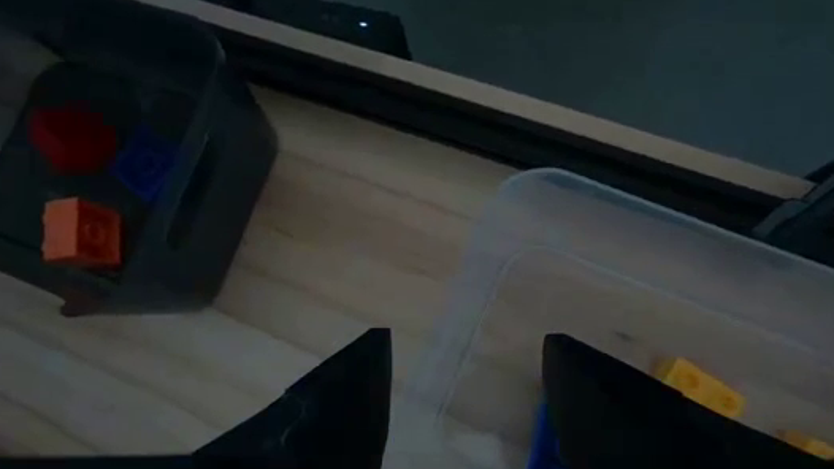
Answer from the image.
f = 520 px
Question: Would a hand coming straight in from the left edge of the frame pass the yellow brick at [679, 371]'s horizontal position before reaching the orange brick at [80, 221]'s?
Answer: no

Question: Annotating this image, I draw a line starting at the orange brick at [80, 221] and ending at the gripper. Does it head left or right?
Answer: right

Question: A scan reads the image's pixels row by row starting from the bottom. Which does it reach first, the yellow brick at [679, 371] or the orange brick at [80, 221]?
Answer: the yellow brick

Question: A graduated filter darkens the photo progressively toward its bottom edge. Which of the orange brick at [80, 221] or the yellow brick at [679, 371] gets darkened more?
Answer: the yellow brick

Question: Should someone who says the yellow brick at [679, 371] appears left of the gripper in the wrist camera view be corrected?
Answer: yes

